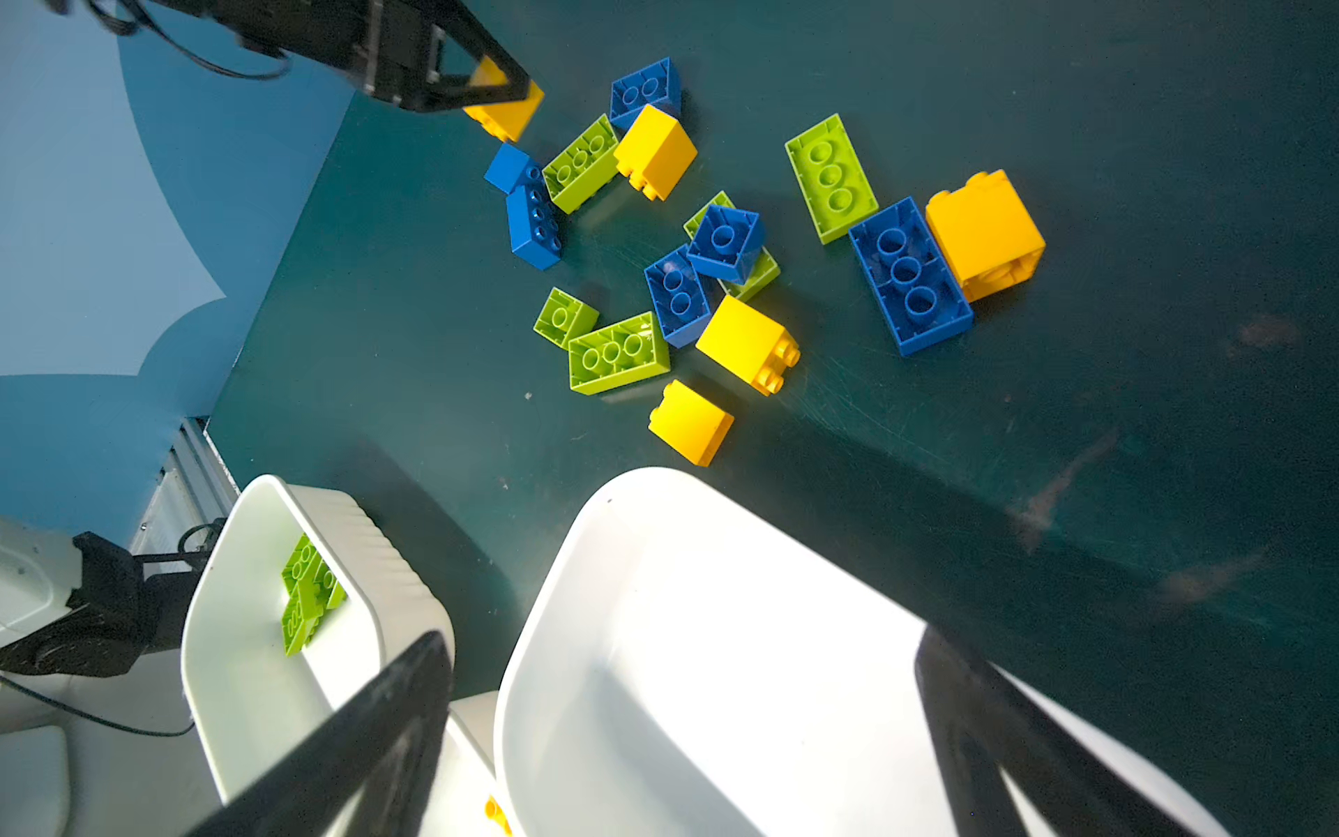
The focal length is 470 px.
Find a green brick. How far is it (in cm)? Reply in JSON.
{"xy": [839, 196], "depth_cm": 25.6}
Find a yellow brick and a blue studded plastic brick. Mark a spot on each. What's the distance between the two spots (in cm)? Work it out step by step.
Yellow brick: at (978, 219), depth ≈ 20.2 cm
Blue studded plastic brick: at (644, 88), depth ≈ 33.1 cm
Gap across the image ≈ 20.0 cm
Depth gap = 33.1 − 20.2 = 12.9 cm
Total distance = √(gap across the image² + depth gap²) = √(20.0² + 12.9²) = 23.8 cm
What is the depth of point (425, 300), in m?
0.43
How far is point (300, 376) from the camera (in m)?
0.51
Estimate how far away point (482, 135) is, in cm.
44.7
